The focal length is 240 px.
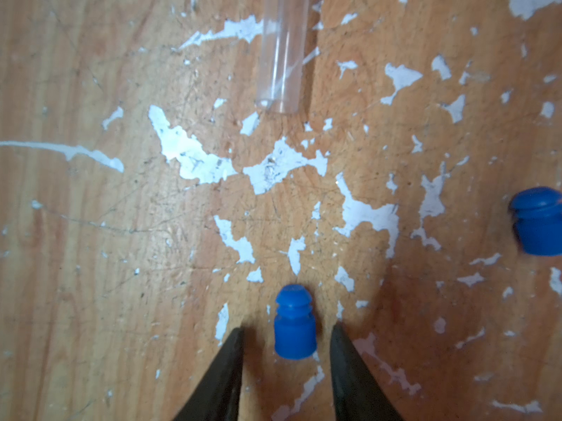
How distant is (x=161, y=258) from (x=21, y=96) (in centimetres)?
7.8

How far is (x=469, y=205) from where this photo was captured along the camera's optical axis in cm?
9.3

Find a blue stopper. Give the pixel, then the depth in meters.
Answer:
(295,323), 0.086 meters

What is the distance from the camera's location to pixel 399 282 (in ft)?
0.32

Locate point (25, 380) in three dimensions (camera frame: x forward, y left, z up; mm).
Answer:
(105, 108, -68)

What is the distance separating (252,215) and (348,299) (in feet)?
0.17

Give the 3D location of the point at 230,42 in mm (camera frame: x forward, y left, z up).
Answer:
(89, 19, 59)

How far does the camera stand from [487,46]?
0.283 ft

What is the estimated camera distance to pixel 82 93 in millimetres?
92

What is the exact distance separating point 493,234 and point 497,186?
1.8 centimetres

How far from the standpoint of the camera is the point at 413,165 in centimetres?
9.1

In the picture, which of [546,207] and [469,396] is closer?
[546,207]

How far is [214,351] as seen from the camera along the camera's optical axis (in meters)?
0.10

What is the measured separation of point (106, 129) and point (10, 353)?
0.10 m

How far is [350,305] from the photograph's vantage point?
0.10 meters

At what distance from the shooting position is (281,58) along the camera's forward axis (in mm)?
88
